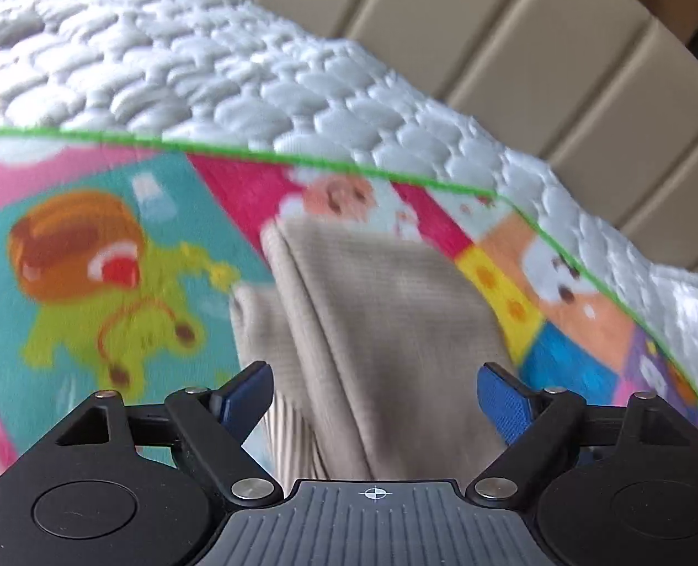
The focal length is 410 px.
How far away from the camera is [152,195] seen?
0.832ft

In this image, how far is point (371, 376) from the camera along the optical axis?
162 mm

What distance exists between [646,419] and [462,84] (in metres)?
0.590

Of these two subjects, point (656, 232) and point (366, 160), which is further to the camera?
point (656, 232)

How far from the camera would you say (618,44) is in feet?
1.404

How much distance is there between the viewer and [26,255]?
7.31 inches

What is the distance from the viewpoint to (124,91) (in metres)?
0.301

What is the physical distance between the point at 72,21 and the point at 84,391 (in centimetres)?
45.7

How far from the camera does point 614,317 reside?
38.6 cm

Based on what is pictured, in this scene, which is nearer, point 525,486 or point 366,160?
point 525,486

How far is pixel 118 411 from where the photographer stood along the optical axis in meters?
0.083

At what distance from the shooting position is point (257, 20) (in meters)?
0.524

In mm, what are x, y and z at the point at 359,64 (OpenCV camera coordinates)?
(12, -309, 529)

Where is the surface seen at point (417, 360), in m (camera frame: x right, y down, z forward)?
(0.031, 0.035, 0.183)

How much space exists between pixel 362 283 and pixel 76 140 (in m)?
0.243

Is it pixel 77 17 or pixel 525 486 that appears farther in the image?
pixel 77 17
